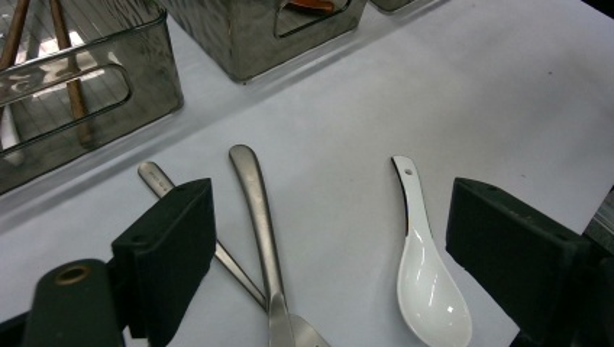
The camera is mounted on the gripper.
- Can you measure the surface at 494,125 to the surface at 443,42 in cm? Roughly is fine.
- 11 cm
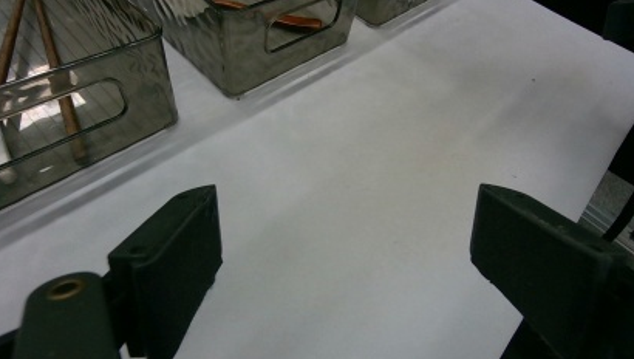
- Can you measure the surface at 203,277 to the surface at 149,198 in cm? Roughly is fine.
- 15 cm
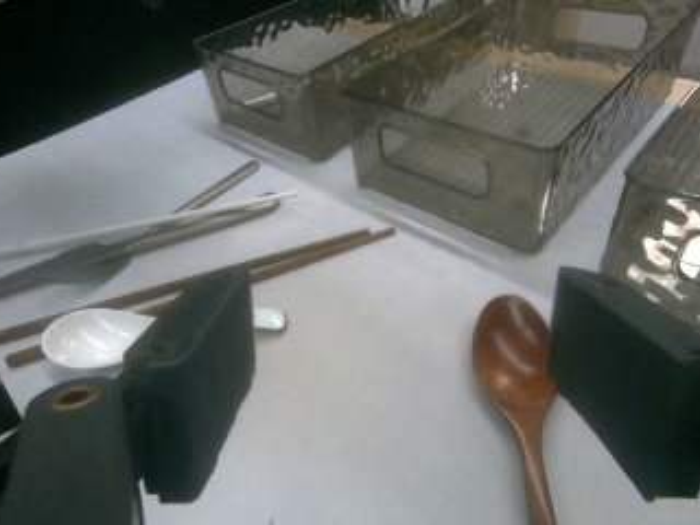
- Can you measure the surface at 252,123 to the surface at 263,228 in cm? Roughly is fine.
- 14 cm
